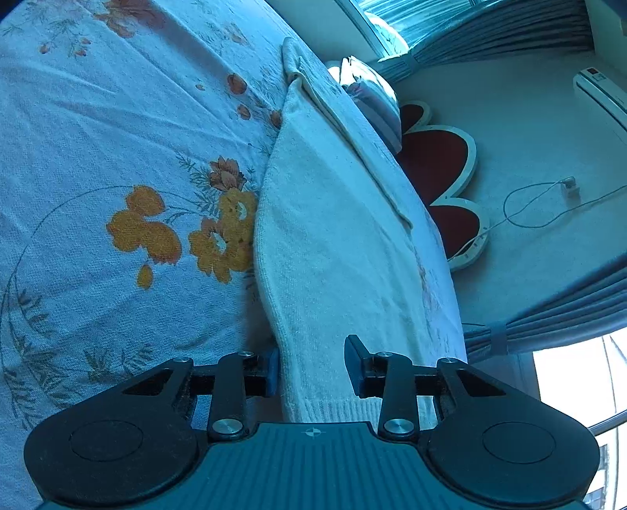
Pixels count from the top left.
Input: Tell me how far into the scene the spot at pixel (214, 30) sits, measured from the camera.
Output: Approx. 225 millimetres.
Input: Tell me how far into the scene the spot at pixel (358, 329) sits, measured from the camera.
Output: Approx. 256 millimetres.
Input: Tell me how far into the scene the spot at pixel (323, 346) sits, measured from the camera.
Output: Approx. 188 millimetres.
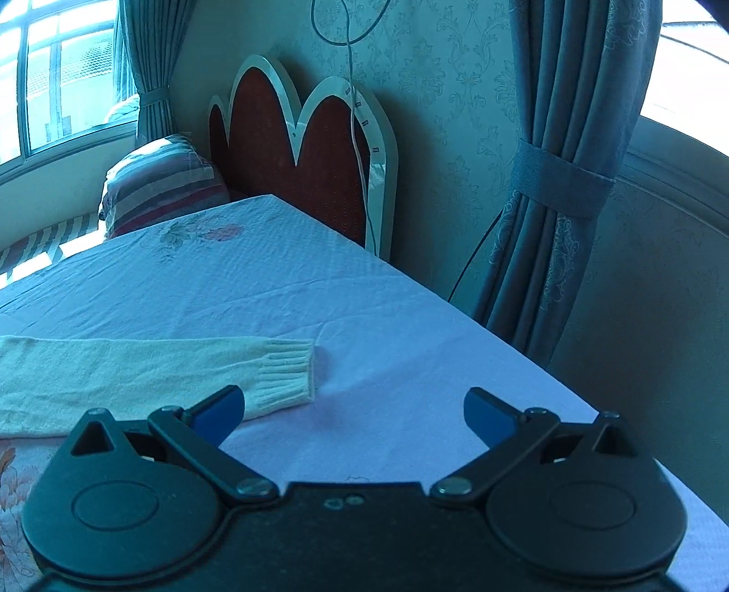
Input: Tell me how far into the scene the spot at pixel (250, 37) sits, measured from the camera.
Output: Approx. 1098 millimetres.
Input: Tell me how far into the scene the spot at pixel (110, 306) sits, measured from the camera.
Output: Approx. 308 millimetres.
Input: Tell me how far into the scene the spot at pixel (471, 135) sits, measured from the camera.
Output: Approx. 575 millimetres.
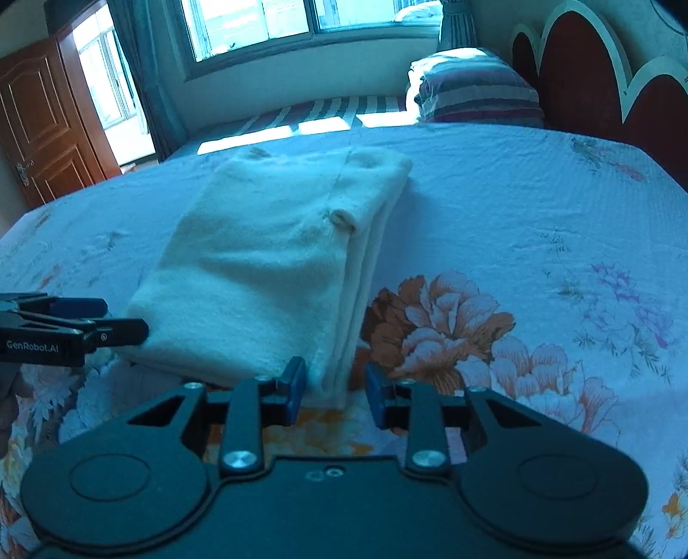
Input: Tell me how far into the scene the spot at pixel (315, 441) sits, measured from the camera.
Output: Approx. 150 millimetres.
Input: Tell me how far into the scene the spot at pixel (327, 147) sits, measured from the camera.
Output: Approx. 434 millimetres.
Input: Tell me how far into the scene the spot at pixel (491, 132) sits, measured from the camera.
Output: Approx. 410 millimetres.
